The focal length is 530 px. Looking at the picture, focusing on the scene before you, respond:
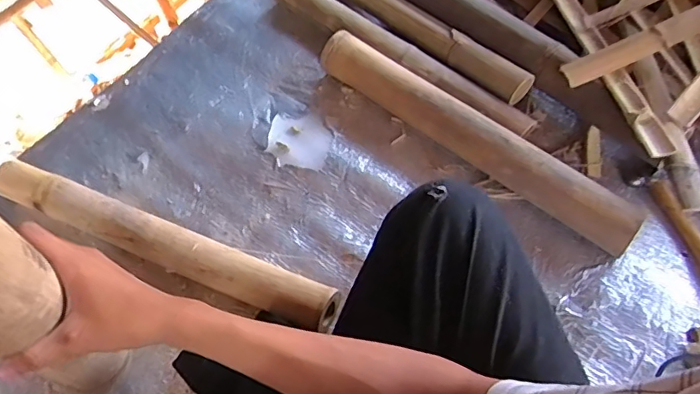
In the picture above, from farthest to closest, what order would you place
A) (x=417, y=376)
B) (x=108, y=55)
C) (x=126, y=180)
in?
(x=108, y=55) > (x=126, y=180) > (x=417, y=376)

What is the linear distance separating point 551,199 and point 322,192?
317 millimetres

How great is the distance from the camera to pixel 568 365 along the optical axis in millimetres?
489

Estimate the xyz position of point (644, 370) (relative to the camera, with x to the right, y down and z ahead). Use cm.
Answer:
(35.0, 20.6, 63.3)

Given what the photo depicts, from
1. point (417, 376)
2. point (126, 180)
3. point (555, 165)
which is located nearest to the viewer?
point (417, 376)

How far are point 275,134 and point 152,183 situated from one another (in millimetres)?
200

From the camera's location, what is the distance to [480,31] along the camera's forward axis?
2.699 feet

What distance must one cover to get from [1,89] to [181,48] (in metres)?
0.76

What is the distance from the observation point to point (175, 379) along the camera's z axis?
26.15 inches

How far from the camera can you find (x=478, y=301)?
0.51 m

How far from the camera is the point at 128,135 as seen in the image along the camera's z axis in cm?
84.2

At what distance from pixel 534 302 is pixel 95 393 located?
1.767ft

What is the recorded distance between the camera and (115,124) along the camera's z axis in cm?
85.4

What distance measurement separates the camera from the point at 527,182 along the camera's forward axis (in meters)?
0.72

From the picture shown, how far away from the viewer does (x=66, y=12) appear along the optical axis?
1416 mm

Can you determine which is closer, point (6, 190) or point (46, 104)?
point (6, 190)

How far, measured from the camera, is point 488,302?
1.660ft

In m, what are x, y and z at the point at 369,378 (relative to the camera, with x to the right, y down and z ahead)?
(0.017, 0.157, 0.460)

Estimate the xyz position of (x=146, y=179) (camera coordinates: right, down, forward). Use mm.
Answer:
(-308, -27, 806)

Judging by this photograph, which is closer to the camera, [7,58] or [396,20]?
[396,20]

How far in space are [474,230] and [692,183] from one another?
0.31 m

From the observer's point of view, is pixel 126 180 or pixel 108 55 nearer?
pixel 126 180

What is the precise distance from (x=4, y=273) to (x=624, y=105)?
72.5 centimetres
